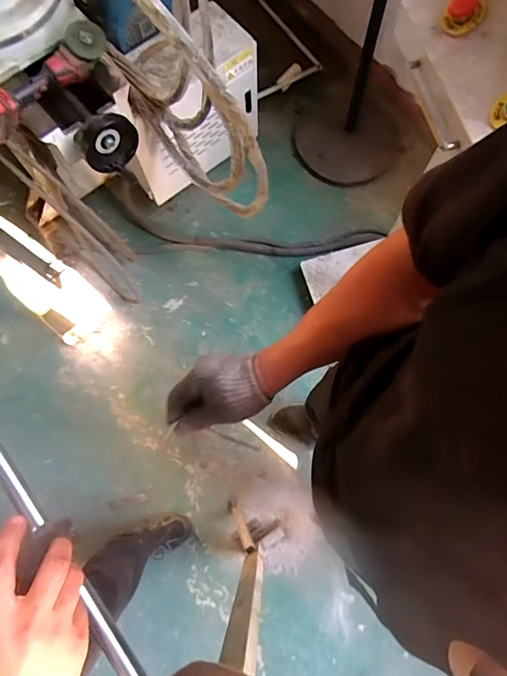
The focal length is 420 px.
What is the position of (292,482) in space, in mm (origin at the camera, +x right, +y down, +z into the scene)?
(134, 495, 1410)

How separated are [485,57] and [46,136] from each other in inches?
39.77

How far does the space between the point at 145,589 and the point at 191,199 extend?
4.915 feet

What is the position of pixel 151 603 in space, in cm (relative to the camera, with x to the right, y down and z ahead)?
(-33.4, 87.1, 134.4)

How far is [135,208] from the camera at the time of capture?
1.754 meters

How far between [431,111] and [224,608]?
1451 millimetres

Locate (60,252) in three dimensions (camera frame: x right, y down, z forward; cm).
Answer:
(-78.4, -34.7, 171.4)

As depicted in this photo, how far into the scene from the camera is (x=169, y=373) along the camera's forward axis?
5.109 ft

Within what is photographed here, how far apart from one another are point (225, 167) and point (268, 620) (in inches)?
64.60

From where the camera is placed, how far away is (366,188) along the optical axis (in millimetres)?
1752

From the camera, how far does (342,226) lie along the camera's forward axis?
171.8cm

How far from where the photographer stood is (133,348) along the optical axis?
62.04 inches

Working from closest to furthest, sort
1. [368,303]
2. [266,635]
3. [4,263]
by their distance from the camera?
[368,303], [4,263], [266,635]

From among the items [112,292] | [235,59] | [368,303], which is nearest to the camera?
[368,303]

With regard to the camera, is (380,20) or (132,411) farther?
(380,20)

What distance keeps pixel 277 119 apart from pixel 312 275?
84.6 centimetres

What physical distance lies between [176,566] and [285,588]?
367mm

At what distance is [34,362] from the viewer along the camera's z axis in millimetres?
1626

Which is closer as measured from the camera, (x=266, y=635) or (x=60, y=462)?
(x=266, y=635)

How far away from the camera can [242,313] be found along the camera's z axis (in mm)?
1599

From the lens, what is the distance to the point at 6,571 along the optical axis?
0.320 m

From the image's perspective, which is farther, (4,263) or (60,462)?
(60,462)

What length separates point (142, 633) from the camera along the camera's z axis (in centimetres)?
130.0
